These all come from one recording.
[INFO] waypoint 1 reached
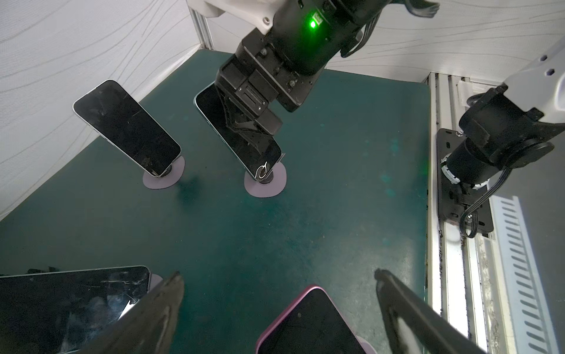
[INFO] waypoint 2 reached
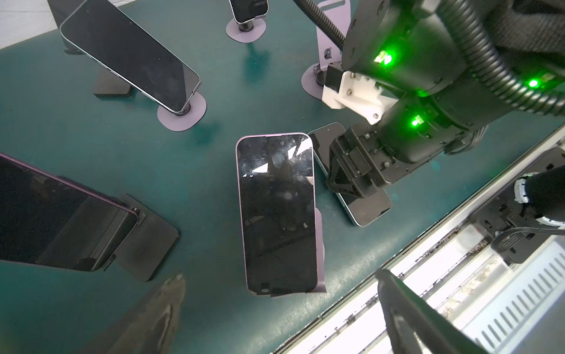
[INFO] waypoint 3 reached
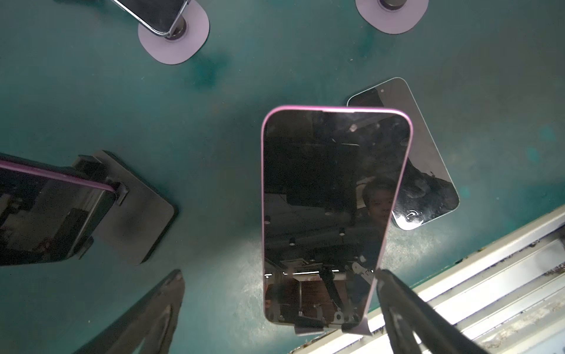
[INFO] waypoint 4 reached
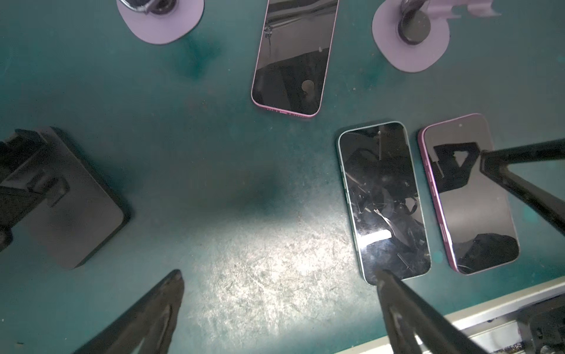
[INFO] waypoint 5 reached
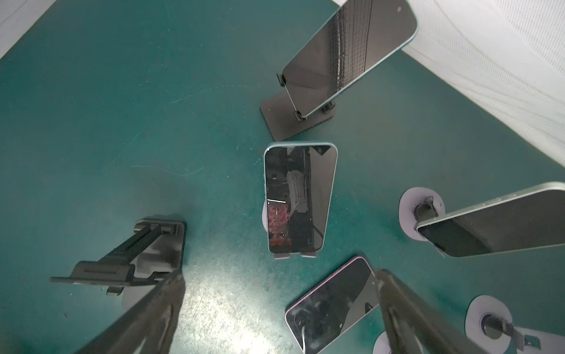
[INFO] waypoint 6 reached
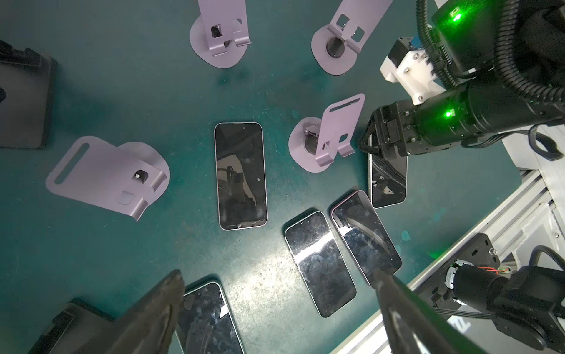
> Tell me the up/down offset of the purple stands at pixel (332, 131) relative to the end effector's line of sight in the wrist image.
Offset is 18 millimetres up.
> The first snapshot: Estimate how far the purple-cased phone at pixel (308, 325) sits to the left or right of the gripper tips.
Estimate: 25 millimetres right.
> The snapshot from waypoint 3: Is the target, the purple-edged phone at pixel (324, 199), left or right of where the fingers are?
Going by the photo, right.
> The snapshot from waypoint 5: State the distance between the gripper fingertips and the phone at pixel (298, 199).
Looks like 124 millimetres.
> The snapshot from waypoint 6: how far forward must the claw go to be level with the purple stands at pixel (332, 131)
About 177 millimetres along the axis.
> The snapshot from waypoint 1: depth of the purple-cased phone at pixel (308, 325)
158 millimetres, roughly.
